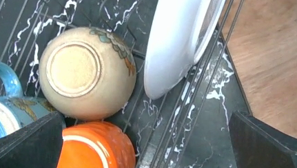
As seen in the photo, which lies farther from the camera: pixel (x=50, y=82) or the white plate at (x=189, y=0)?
Pixel (x=50, y=82) is further.
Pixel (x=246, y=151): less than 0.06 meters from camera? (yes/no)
No.
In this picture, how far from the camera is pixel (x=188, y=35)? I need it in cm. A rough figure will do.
Roughly 23 centimeters.
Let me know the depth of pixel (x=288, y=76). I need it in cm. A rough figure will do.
The camera is 35 centimeters from pixel (x=288, y=76).
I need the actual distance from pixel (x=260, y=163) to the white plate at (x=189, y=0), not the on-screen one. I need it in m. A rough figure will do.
Roughly 0.13 meters.
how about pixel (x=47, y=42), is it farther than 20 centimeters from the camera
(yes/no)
Yes.
